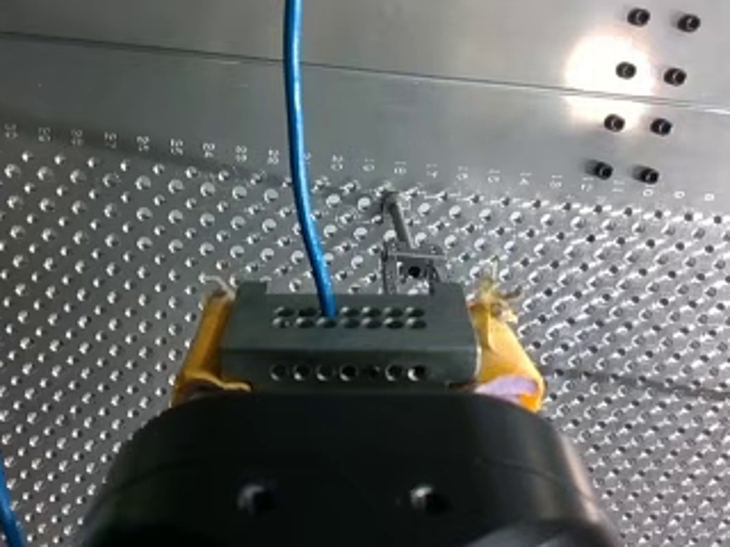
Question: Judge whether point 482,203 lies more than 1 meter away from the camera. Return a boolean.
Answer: False

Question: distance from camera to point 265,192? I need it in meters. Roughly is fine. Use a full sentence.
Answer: Relative to the camera, point 265,192 sits at a depth of 0.44 meters.

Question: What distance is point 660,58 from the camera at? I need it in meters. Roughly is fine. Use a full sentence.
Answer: From the viewpoint of this photo, point 660,58 is 0.42 meters away.

